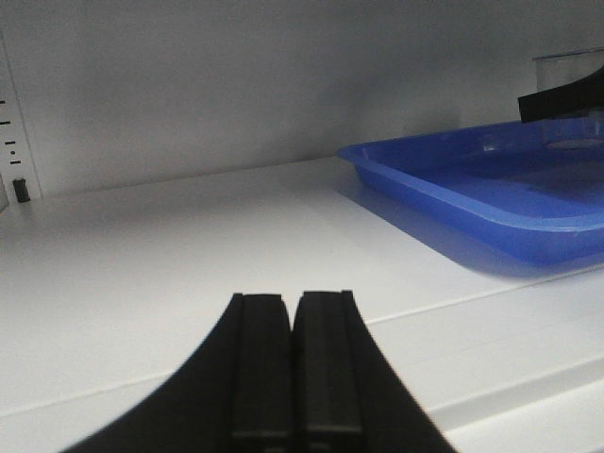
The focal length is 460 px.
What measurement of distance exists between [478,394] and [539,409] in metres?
0.020

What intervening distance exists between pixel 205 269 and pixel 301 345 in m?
0.209

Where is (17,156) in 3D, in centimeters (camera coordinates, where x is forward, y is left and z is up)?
(47.8, 27.9, 5.0)

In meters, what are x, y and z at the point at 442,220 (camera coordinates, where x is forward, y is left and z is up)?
(0.317, -0.103, -0.010)

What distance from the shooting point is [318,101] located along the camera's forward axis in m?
0.561

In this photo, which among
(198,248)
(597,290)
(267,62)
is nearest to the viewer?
(597,290)

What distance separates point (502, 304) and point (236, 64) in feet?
1.303

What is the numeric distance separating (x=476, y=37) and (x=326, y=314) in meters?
0.601

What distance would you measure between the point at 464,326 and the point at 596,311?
0.061 m

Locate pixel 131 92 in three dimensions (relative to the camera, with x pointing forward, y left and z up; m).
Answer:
(0.498, 0.170, 0.119)

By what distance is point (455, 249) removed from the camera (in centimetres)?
28.1

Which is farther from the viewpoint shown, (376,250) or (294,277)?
(376,250)

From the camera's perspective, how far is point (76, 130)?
0.491 m

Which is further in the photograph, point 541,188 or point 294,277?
point 541,188

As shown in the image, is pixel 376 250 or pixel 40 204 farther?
pixel 40 204

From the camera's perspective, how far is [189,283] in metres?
0.272

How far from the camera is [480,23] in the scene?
59.8cm

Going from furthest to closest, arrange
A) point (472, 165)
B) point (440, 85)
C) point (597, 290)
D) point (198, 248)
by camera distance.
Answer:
1. point (440, 85)
2. point (472, 165)
3. point (198, 248)
4. point (597, 290)

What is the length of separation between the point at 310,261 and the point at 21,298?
17.0 cm

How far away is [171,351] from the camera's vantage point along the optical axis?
20.7cm

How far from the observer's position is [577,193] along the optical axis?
356mm

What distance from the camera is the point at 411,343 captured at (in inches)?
7.80

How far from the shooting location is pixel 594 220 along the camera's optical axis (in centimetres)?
22.7
